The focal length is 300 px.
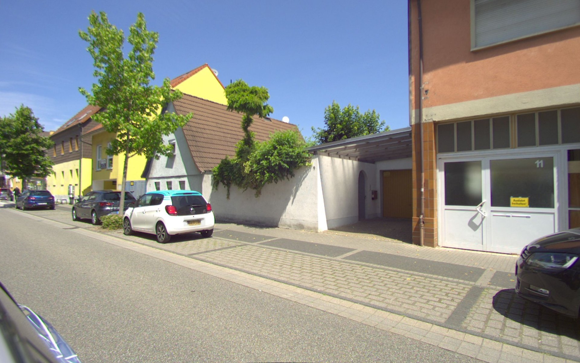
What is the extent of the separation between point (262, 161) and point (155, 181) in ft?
34.1

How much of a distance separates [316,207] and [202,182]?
6.90 m

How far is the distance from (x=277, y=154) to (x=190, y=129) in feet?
24.6

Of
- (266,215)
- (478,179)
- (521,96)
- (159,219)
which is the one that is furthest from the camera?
(266,215)

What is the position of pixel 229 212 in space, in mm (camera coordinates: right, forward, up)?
(-2467, 13293, -1386)

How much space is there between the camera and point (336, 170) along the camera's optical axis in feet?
36.5

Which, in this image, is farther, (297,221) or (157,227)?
(297,221)

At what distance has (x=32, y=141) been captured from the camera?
23.9 m

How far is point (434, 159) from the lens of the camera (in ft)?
25.8

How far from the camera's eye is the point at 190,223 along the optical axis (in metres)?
8.59

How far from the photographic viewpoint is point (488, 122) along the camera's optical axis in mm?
7386

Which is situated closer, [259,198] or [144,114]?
[259,198]

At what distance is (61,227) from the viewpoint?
40.1 ft

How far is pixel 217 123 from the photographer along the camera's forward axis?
18.1m

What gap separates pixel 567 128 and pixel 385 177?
7734 millimetres

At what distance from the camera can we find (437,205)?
25.9 feet

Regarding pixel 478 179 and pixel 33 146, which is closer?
pixel 478 179

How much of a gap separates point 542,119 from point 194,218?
351 inches

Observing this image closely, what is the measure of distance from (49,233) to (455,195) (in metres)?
12.8

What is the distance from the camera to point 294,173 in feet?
35.7

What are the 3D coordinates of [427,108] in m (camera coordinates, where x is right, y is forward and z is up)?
(3.78, 8.01, 1.85)

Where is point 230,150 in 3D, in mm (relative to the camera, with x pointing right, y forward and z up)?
(-3148, 17265, 1680)

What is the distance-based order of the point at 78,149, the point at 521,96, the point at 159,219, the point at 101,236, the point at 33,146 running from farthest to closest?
the point at 78,149, the point at 33,146, the point at 101,236, the point at 159,219, the point at 521,96
